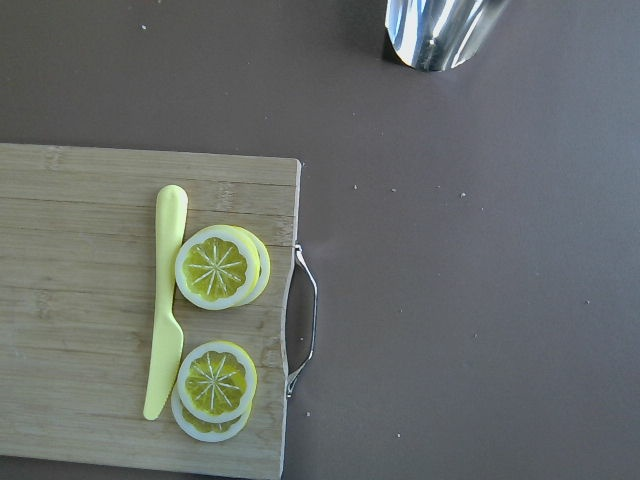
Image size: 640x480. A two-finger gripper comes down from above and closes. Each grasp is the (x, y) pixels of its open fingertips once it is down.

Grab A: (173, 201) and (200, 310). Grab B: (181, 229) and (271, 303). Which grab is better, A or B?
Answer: B

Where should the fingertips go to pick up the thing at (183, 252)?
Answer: [[210, 211], [237, 321]]

